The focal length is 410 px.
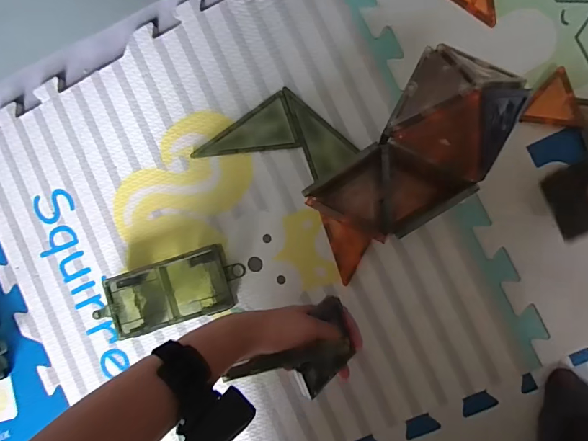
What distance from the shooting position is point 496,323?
1.534ft

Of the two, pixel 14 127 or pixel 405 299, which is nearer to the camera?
pixel 405 299

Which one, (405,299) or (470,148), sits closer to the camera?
(470,148)

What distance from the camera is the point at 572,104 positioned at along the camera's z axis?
0.448 metres

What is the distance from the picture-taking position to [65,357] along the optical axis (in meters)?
0.544

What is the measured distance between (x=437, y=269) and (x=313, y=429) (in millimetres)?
243

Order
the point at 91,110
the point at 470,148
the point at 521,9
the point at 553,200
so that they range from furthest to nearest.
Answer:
the point at 91,110, the point at 521,9, the point at 553,200, the point at 470,148

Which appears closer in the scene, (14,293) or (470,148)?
(470,148)

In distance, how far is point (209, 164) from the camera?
1.687ft

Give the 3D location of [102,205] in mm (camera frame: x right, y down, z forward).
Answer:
(-250, -19, 538)

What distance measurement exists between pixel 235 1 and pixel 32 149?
33.2 cm

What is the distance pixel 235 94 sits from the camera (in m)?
0.511

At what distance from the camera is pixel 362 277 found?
0.487 meters

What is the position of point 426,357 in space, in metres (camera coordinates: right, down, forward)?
(0.154, 0.160, 0.478)

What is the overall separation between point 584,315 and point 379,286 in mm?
225

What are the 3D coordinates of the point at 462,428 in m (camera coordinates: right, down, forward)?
(0.194, 0.239, 0.470)

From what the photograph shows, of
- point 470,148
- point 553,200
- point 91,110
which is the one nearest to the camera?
point 470,148

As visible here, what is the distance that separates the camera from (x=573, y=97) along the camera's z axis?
0.446 meters

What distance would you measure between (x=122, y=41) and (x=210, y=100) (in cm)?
15.4

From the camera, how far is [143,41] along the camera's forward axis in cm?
53.0

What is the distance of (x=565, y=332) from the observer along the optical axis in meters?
0.455

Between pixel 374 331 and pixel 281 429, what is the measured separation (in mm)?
168

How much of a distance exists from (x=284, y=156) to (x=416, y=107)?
0.216 m
